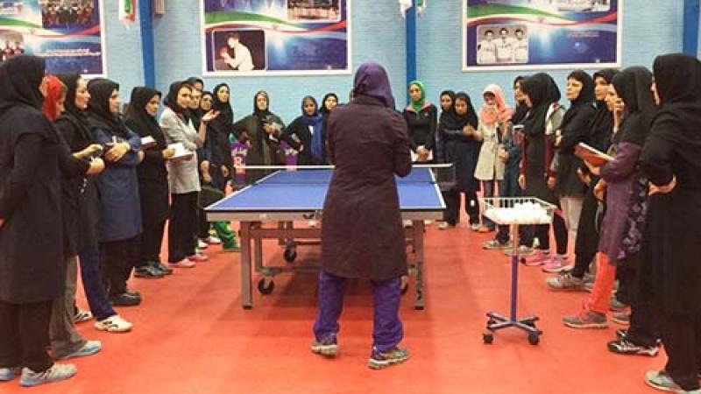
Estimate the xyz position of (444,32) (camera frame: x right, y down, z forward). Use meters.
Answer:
(1.49, -2.61, 11.44)

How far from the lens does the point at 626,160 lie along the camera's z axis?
396 centimetres

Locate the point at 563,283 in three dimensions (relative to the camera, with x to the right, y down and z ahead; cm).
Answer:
(164, 66, 554)

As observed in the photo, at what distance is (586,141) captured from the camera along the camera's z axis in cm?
528

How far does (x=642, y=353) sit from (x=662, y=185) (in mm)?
1255

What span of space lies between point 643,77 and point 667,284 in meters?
1.30

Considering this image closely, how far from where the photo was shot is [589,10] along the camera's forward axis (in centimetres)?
1098

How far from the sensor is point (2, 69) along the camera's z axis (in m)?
3.53

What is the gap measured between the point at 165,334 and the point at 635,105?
3.19 metres

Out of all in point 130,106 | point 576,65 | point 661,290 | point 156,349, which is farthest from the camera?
point 576,65

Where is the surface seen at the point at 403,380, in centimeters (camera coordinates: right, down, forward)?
(28, 96, 379)

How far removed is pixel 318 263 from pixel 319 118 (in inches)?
100

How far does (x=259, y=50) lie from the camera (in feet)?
38.3

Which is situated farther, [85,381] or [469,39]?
[469,39]

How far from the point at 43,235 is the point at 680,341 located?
123 inches

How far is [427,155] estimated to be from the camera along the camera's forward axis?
8016 mm

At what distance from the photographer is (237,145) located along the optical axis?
10977mm

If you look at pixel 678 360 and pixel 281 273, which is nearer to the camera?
pixel 678 360

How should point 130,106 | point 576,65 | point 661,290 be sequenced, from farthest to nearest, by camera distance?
point 576,65
point 130,106
point 661,290

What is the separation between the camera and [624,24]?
11.0 meters

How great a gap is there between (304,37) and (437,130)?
160 inches

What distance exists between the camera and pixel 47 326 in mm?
3723

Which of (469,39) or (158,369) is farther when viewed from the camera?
(469,39)
